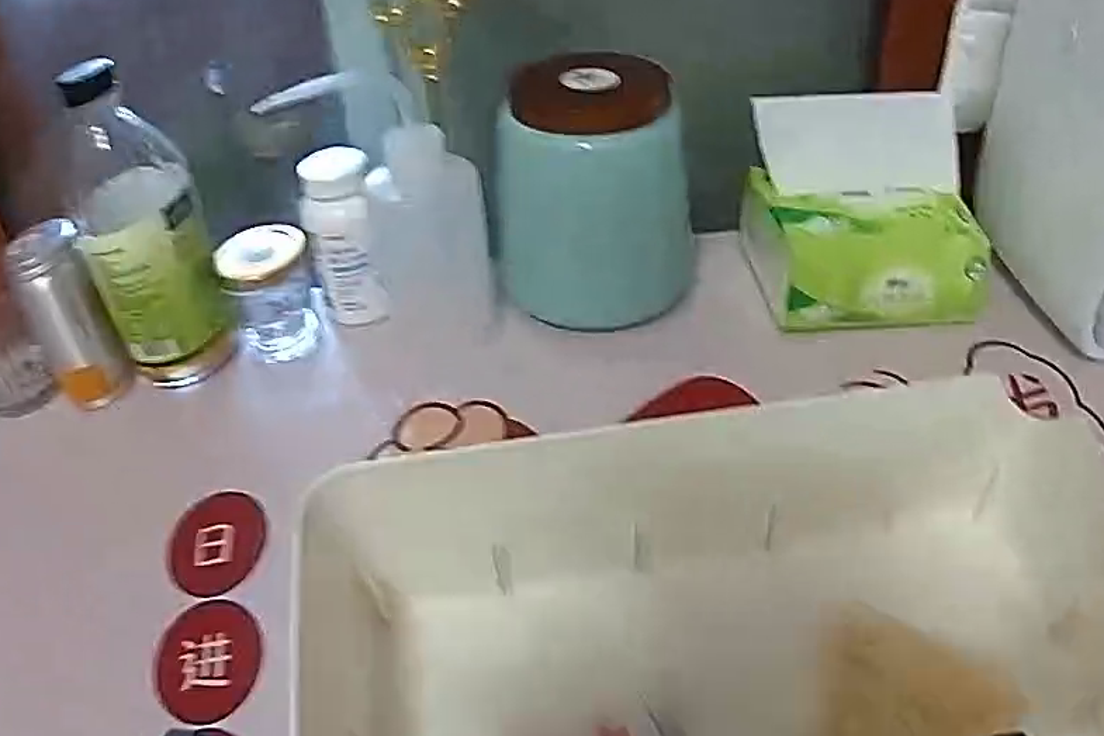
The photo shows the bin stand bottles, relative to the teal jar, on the left.
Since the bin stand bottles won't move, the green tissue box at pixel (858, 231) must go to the left in the image to meet it.
